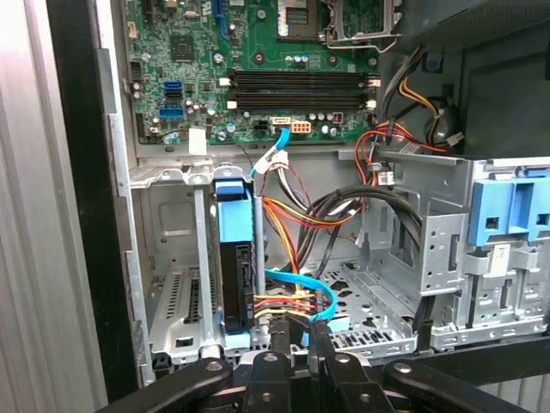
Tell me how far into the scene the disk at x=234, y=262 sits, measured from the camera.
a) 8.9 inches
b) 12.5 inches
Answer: a
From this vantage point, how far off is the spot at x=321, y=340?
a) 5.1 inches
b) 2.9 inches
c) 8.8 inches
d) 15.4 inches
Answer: a
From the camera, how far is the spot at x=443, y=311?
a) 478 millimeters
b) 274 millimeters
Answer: b
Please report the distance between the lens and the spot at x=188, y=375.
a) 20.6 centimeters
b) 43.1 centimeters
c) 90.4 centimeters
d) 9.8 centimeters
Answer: d
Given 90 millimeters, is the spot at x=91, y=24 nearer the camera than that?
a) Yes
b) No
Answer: b
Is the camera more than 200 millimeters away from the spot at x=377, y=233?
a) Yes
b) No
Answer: a
